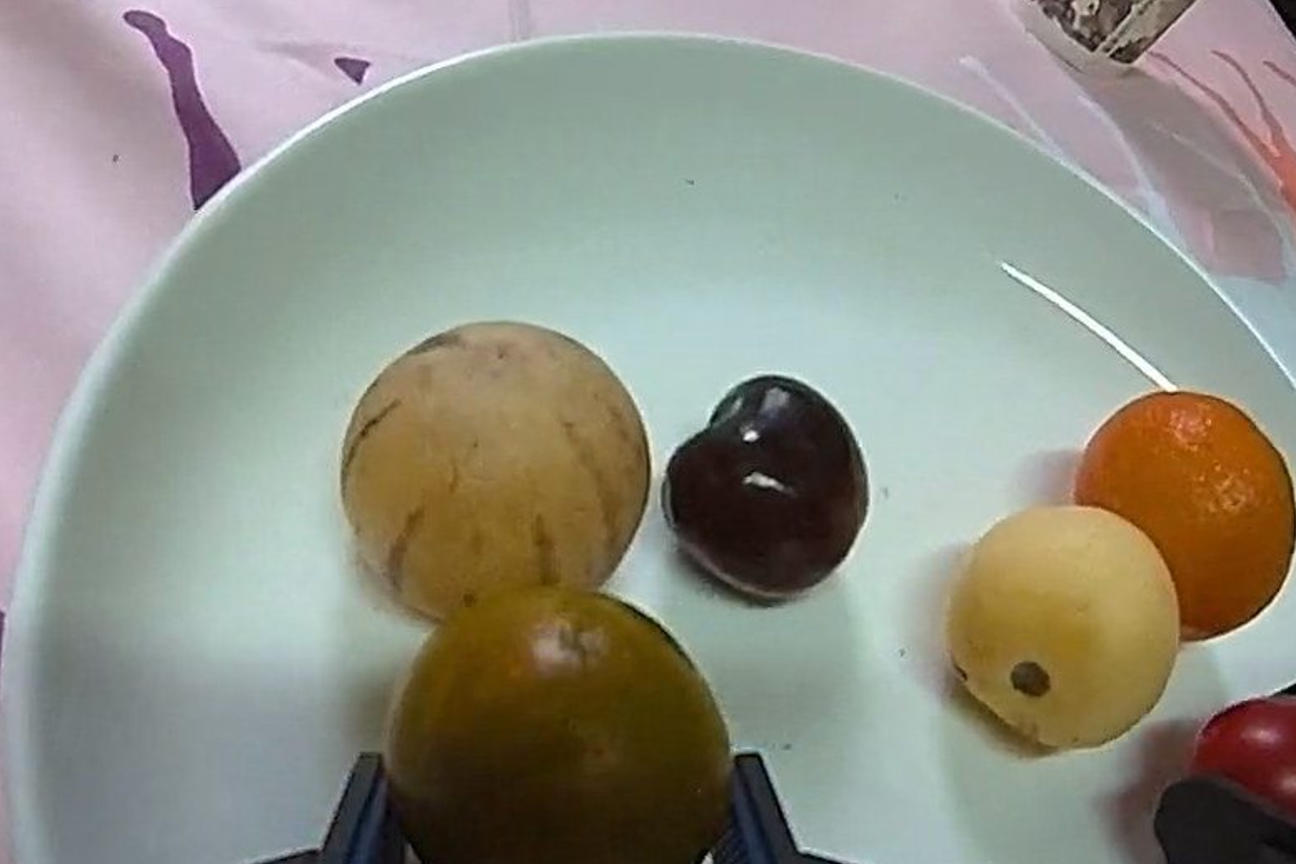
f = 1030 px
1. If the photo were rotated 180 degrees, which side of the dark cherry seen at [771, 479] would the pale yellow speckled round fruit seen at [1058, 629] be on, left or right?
Left.
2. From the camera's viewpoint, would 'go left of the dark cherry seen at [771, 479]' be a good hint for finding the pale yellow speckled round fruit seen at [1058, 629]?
No.
